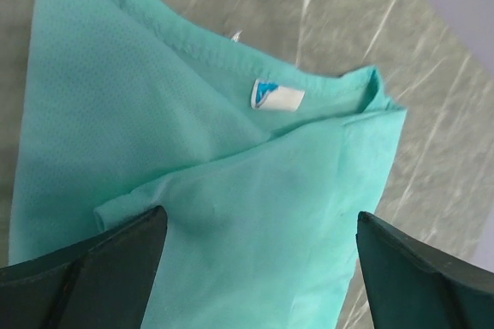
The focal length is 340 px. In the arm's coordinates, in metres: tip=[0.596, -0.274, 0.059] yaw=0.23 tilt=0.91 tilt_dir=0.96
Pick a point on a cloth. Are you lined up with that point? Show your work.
Cloth: at (139, 118)
Where the gripper would land if lowered straight down: (228, 203)
Offset right in the picture ≈ -0.038 m
Offset up in the picture ≈ 0.044 m
Picture right, in the arm's axes = (cos(yaw), sin(yaw)) = (cos(0.23), sin(0.23)) = (0.974, 0.228)
Picture up, in the arm's axes = (-sin(yaw), cos(yaw)) = (-0.228, 0.974)
Move = offset right × picture right + offset up × picture up = -0.038 × (0.974, 0.228) + 0.044 × (-0.228, 0.974) = (-0.047, 0.034) m
Target = tip + move = (0.596, -0.274) + (-0.047, 0.034) = (0.549, -0.240) m
Length of the move = √((-0.047)² + 0.034²) = 0.058 m
Lined up (within 0.02 m)? 0.058 ≥ 0.02, so no
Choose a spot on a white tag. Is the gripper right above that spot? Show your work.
White tag: at (269, 95)
Where the gripper would land if lowered straight down: (228, 203)
Offset right in the picture ≈ 0.029 m
Offset up in the picture ≈ 0.050 m
Picture right, in the arm's axes = (cos(yaw), sin(yaw)) = (cos(0.23), sin(0.23)) = (0.974, 0.228)
Picture up, in the arm's axes = (-sin(yaw), cos(yaw)) = (-0.228, 0.974)
Move = offset right × picture right + offset up × picture up = 0.029 × (0.974, 0.228) + 0.050 × (-0.228, 0.974) = (0.017, 0.055) m
Target = tip + move = (0.596, -0.274) + (0.017, 0.055) = (0.613, -0.219) m
Length of the move = √(0.017² + 0.055²) = 0.058 m
Lined up (within 0.02 m)? 0.058 ≥ 0.02, so no
